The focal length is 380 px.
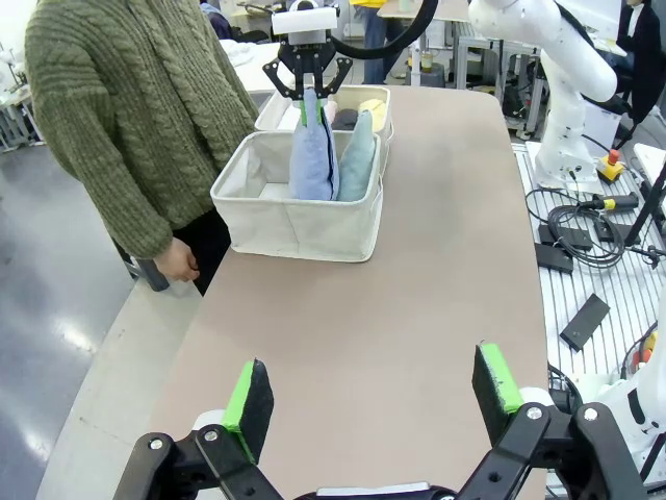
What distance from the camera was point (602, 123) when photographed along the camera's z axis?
72.84 inches

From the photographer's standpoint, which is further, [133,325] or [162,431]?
[133,325]

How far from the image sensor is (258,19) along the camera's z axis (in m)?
3.44

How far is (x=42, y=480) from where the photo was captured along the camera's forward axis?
3.735ft

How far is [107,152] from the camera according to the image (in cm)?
54.7

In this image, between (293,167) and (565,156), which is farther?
(565,156)

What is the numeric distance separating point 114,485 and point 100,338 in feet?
2.62

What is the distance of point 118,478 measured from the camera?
46.20 inches

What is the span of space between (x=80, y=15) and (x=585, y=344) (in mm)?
1129

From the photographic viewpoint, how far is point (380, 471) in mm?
443

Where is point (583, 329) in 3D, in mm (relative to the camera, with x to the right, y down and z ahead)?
(530, 158, 660)

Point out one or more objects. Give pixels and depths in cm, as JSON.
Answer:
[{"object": "green knitted sweater", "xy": [126, 104], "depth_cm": 57.3}, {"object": "bins", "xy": [303, 223], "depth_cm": 62.7}, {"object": "controller", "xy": [588, 322], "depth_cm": 67.0}]

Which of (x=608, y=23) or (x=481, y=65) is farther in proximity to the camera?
(x=481, y=65)

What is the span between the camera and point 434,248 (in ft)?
2.24

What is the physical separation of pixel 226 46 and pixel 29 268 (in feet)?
6.79

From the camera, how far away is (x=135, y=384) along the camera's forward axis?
1.47 metres

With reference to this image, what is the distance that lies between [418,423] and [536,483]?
196 mm

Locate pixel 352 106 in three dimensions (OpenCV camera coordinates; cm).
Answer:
(5.3, -37.3, 90.6)
